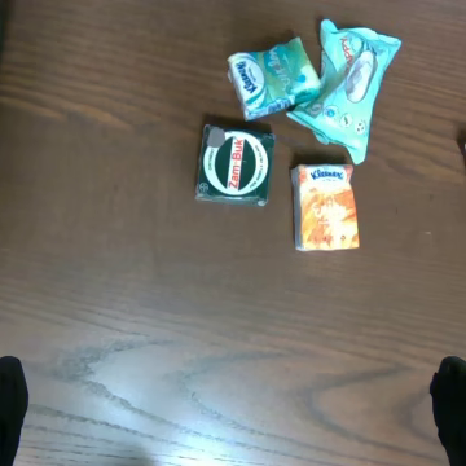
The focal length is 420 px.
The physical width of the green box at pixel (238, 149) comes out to 0.060 meters.
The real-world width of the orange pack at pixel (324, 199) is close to 0.052 meters.
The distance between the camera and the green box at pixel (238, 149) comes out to 0.362 meters.
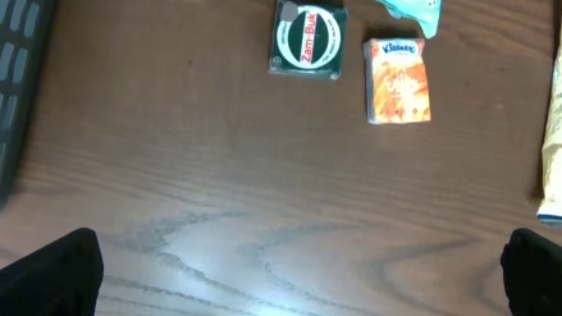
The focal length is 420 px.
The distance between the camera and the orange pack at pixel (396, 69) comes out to 0.357 meters.
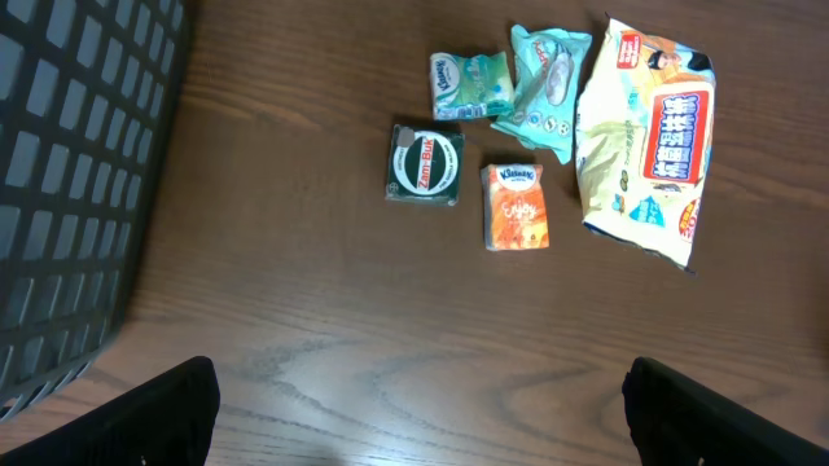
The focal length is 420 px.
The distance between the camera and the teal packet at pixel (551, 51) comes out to 0.369 meters.
